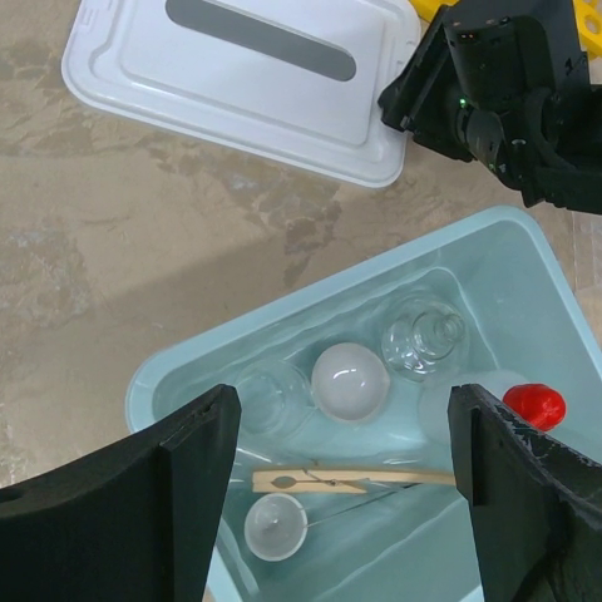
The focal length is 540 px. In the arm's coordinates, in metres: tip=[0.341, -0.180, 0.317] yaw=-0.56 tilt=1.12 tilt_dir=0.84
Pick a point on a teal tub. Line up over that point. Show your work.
Teal tub: pixel (580, 339)
Spot straight below the gripper: (237, 430)
Offset right in the image ≈ 0.216 m
Offset up in the image ≈ 0.062 m
Image right, in the arm's axes = (cos(yaw), sin(yaw)) = (cos(-0.56), sin(-0.56)) = (0.847, -0.531)
Image up, in the arm's axes = (-sin(yaw), cos(yaw)) = (0.531, 0.847)
Move = offset right * image right + offset up * image up = 0.216 * (0.847, -0.531) + 0.062 * (0.531, 0.847) = (0.216, -0.062) m
Goal = tip + move = (0.341, -0.180) + (0.216, -0.062) = (0.557, -0.242) m
Length of the move = sqrt(0.216^2 + (-0.062)^2) = 0.225 m
Lined up to begin with (within 0.02 m)? 0.225 >= 0.02, so no
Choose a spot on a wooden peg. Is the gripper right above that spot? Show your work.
Wooden peg: pixel (341, 482)
Spot straight below the gripper: (237, 430)
Offset right in the image ≈ 0.076 m
Offset up in the image ≈ -0.037 m
Image right, in the arm's axes = (cos(yaw), sin(yaw)) = (cos(-0.56), sin(-0.56)) = (0.847, -0.531)
Image up, in the arm's axes = (-sin(yaw), cos(yaw)) = (0.531, 0.847)
Move = offset right * image right + offset up * image up = 0.076 * (0.847, -0.531) + (-0.037) * (0.531, 0.847) = (0.045, -0.072) m
Goal = tip + move = (0.341, -0.180) + (0.045, -0.072) = (0.386, -0.252) m
Length of the move = sqrt(0.045^2 + (-0.072)^2) = 0.085 m
Lined up (within 0.02 m)? 0.085 >= 0.02, so no
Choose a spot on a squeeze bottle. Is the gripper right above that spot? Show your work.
Squeeze bottle: pixel (534, 406)
Spot straight below the gripper: (237, 430)
Offset right in the image ≈ 0.174 m
Offset up in the image ≈ 0.014 m
Image right, in the arm's axes = (cos(yaw), sin(yaw)) = (cos(-0.56), sin(-0.56)) = (0.847, -0.531)
Image up, in the arm's axes = (-sin(yaw), cos(yaw)) = (0.531, 0.847)
Move = offset right * image right + offset up * image up = 0.174 * (0.847, -0.531) + 0.014 * (0.531, 0.847) = (0.155, -0.081) m
Goal = tip + move = (0.341, -0.180) + (0.155, -0.081) = (0.496, -0.261) m
Length of the move = sqrt(0.155^2 + (-0.081)^2) = 0.175 m
Lined up (within 0.02 m)? 0.175 >= 0.02, so no
